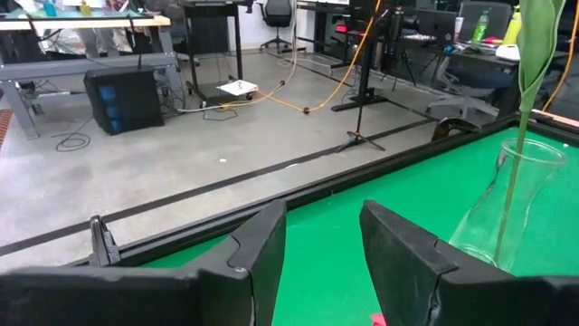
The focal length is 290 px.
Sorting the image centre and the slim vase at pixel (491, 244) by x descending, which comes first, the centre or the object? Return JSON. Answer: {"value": "the object"}
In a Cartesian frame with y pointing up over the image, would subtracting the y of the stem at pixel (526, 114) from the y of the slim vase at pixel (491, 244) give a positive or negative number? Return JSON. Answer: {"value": "negative"}
